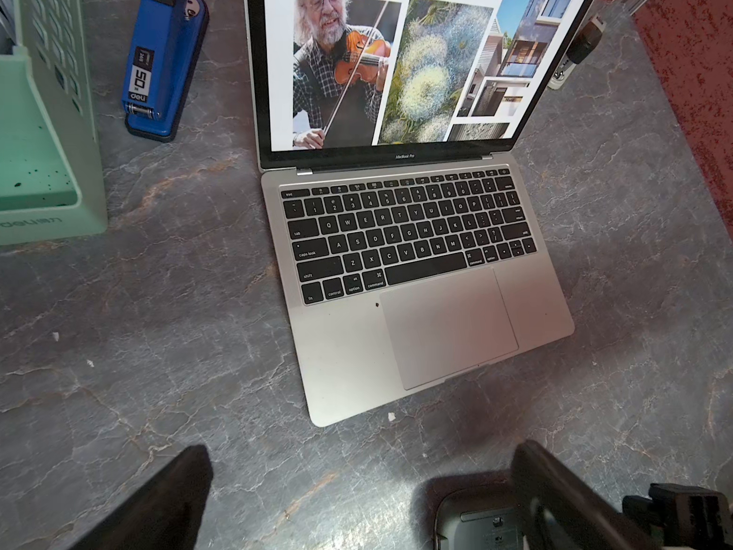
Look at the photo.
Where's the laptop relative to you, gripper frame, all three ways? right by 0.032 m / up by 0.101 m / forward by 0.256 m
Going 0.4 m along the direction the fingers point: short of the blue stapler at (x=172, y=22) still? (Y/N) N
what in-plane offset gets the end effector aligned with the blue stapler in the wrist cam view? left by 0.154 m / up by 0.147 m
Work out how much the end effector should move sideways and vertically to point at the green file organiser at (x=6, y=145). left by 0.249 m / up by 0.067 m
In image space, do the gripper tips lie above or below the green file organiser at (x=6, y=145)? below
